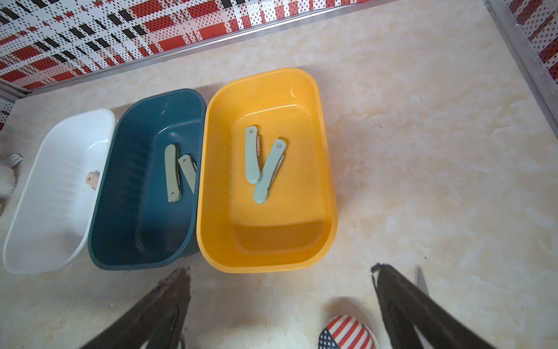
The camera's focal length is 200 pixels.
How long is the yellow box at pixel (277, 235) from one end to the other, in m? approximately 0.246 m
